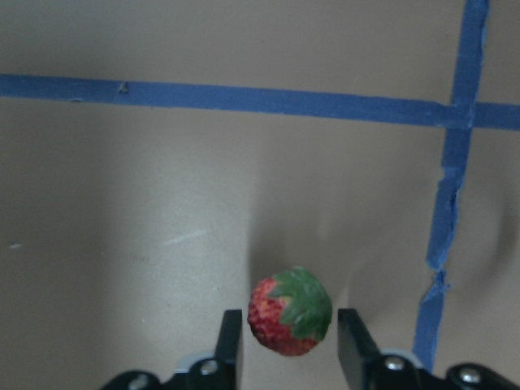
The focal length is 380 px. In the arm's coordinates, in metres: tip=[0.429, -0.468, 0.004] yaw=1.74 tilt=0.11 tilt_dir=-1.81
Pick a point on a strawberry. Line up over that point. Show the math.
Strawberry: pixel (289, 316)
Spot straight below the gripper: (289, 331)
Offset right in the picture ≈ 0.002 m
Offset up in the picture ≈ 0.016 m
Picture right, in the arm's axes = (cos(yaw), sin(yaw)) = (cos(1.74), sin(1.74)) = (-0.168, 0.986)
Picture up, in the arm's axes = (-sin(yaw), cos(yaw)) = (-0.986, -0.168)
Move = offset right * picture right + offset up * picture up = 0.002 * (-0.168, 0.986) + 0.016 * (-0.986, -0.168) = (-0.016, -0.001) m
New position = tip + move = (0.429, -0.468) + (-0.016, -0.001) = (0.413, -0.469) m
Distance to move = sqrt((-0.016)^2 + (-0.001)^2) = 0.016 m
Lined up to begin with (within 0.02 m)? 0.016 < 0.02, so yes
